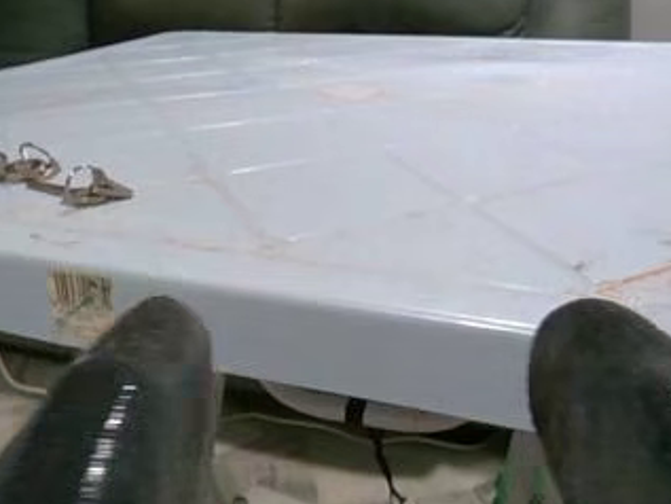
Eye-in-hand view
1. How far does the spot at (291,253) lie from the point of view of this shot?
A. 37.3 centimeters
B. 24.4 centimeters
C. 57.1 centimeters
A
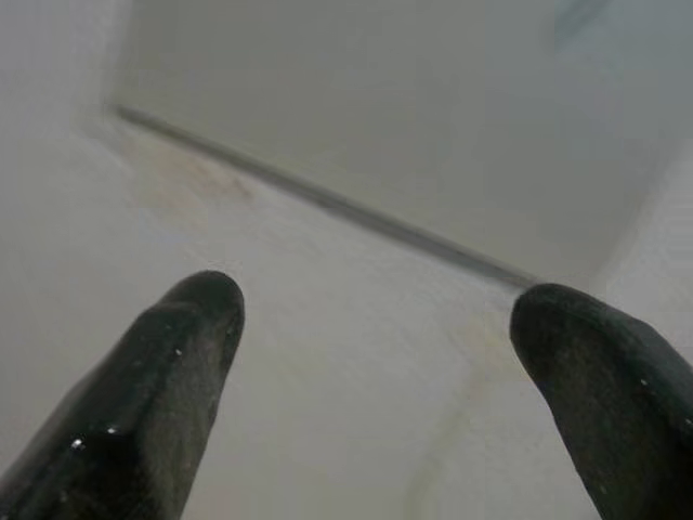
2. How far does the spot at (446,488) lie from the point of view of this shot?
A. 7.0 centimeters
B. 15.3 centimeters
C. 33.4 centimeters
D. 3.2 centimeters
C
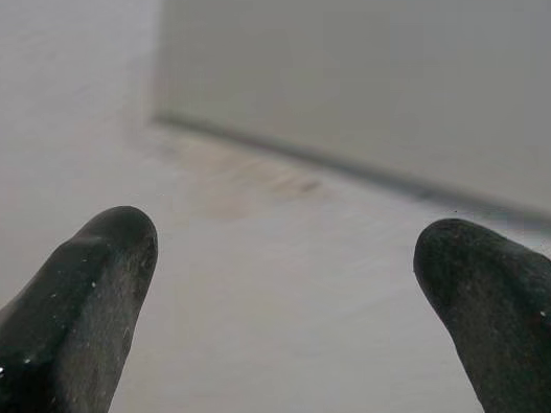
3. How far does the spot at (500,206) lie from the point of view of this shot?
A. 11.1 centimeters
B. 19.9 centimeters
B
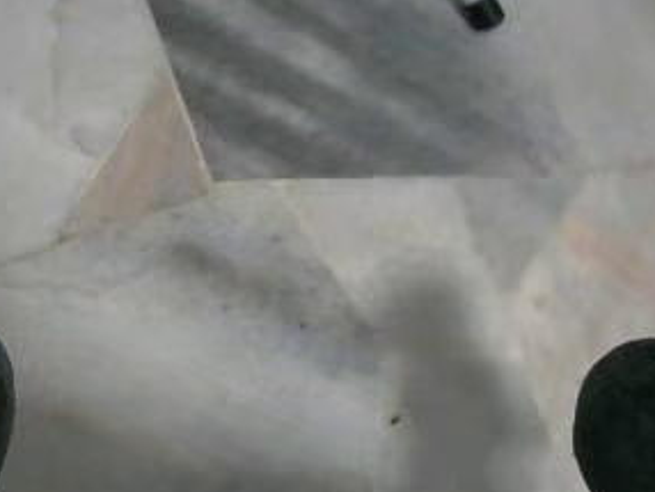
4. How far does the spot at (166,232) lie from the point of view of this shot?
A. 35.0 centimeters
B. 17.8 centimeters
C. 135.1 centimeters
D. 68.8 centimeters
D
